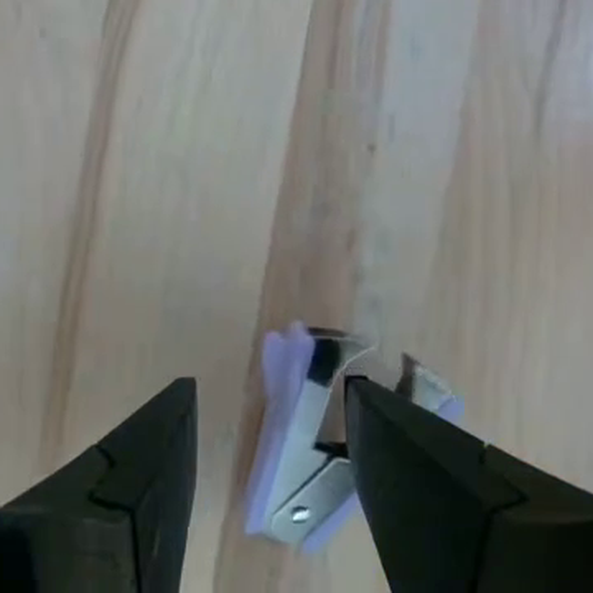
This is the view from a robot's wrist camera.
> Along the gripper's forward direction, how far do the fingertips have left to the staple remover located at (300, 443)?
0.4 in
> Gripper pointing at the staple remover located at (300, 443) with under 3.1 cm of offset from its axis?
yes
